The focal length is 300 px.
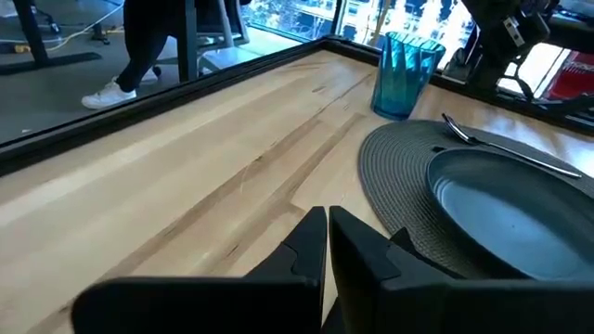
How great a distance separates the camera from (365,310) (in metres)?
0.064

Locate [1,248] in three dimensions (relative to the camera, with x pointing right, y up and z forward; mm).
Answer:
(-204, -53, 204)

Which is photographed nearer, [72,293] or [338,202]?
[72,293]

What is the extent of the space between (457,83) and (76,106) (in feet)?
7.277

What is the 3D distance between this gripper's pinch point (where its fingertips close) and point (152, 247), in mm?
170

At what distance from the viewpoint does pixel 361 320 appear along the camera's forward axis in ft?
0.220

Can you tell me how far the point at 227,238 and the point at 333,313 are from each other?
0.099 meters

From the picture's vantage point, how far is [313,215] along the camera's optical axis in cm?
9.2

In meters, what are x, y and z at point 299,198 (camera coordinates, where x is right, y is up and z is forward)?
(0.000, -0.027, 0.294)

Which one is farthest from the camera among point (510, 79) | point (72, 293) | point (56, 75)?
point (56, 75)

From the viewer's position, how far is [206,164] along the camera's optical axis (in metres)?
0.312

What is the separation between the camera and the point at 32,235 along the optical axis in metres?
0.215

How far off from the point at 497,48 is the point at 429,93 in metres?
0.186

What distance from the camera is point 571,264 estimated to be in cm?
27.7

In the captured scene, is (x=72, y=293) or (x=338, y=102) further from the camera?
(x=338, y=102)

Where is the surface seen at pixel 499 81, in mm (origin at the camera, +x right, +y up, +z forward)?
(426, 191, 633)

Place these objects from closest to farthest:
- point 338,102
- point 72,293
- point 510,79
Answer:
point 72,293, point 338,102, point 510,79

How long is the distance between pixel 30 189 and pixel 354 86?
496mm

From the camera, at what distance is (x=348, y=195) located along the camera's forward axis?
0.310 m

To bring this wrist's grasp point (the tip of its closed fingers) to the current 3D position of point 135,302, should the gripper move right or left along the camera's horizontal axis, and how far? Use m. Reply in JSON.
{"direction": "left", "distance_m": 0.029}

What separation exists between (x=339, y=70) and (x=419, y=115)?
209 mm

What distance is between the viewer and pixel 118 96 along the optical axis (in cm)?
199.6

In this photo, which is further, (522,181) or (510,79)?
(510,79)

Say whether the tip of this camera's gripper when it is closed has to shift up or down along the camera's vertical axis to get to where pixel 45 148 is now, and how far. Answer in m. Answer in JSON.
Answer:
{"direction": "up", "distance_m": 0.040}

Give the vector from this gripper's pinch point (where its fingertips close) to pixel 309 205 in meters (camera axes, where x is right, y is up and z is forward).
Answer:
(-0.001, -0.014, 0.178)

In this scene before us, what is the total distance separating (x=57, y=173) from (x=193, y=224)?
139 millimetres

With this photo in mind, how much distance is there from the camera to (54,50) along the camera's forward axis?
2.509 meters
